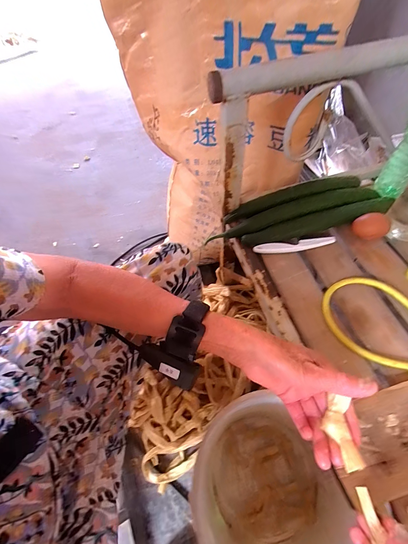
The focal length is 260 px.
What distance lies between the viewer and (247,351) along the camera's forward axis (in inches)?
10.10

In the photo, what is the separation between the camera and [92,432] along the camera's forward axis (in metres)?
0.33

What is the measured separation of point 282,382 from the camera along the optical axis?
10.27 inches

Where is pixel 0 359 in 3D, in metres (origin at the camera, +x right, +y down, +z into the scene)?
(-0.238, 0.102, 0.299)

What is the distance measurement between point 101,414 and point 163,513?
14.68 inches

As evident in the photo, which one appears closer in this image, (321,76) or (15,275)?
(15,275)

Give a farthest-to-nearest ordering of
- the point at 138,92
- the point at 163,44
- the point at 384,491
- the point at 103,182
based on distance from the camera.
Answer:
the point at 103,182 → the point at 138,92 → the point at 163,44 → the point at 384,491

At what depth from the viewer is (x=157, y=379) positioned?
58.9cm

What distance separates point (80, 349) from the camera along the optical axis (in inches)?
12.48

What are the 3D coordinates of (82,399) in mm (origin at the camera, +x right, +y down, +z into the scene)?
(-157, 165, 330)

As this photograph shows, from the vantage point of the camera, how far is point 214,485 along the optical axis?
1.817 feet

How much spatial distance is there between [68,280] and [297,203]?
1.239 ft

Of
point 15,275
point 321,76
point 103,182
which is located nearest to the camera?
point 15,275

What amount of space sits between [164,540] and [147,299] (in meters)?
0.56

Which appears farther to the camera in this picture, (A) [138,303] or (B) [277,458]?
(B) [277,458]

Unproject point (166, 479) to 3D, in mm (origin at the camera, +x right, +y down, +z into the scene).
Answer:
(-80, 443, 544)

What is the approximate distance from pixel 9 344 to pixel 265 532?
58.1cm

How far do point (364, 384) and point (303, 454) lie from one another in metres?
0.45

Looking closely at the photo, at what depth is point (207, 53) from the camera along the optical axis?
1.378 feet

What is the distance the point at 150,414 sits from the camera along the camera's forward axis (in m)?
0.59

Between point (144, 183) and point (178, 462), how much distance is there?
962 mm

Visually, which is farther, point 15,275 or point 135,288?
point 135,288

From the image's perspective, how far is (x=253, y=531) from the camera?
0.49 metres
